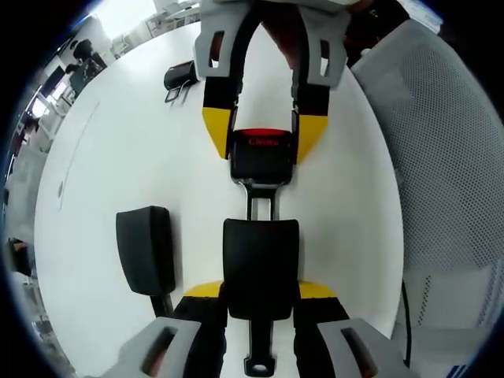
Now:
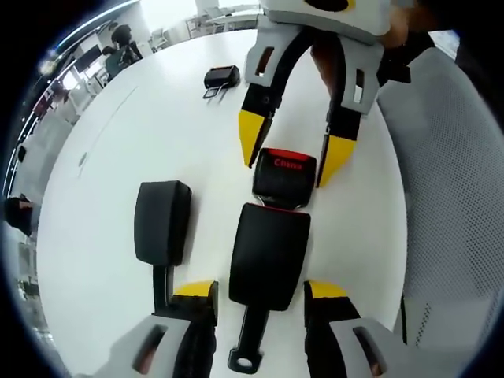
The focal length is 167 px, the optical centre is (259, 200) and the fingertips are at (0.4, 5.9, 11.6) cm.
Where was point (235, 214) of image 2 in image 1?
[219, 224]
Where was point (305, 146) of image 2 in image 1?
[277, 124]
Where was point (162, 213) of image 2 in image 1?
[143, 244]
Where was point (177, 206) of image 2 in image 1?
[156, 233]
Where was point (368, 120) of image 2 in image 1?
[342, 93]
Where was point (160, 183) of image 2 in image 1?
[134, 211]
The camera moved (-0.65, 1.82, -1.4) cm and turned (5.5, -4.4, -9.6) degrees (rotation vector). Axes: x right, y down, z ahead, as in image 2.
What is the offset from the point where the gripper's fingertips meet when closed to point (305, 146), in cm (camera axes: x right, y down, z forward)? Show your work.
In image 1: (277, 124)
Lens distortion: small
With the camera's turn undone = (277, 124) rotated by (-5.5, 4.4, 9.6) degrees = (300, 147)
Disparity in x = 300 - 305 = -5 px, too small to triangulate
Depth ≈ 16.5 cm
Right of the camera ≈ 4.9 cm
Down from the camera ≈ -5.7 cm
From the fingertips = (right, down, depth) - fingertips = (4.9, -5.7, 16.5) - (0.4, 5.9, 11.6) = (4.5, -11.6, 4.9) cm
Is that point where the fingertips would close? no
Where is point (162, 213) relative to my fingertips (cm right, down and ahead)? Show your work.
In image 1: (143, 244)
Lens distortion: too large to triangulate
Depth ≈ 12.0 cm
Right of the camera ≈ -7.9 cm
Down from the camera ≈ 1.1 cm
From the fingertips = (right, down, depth) - fingertips = (-7.9, 1.1, 12.0) - (0.4, 5.9, 11.6) = (-8.3, -4.8, 0.4) cm
Is that point where the fingertips would close? no
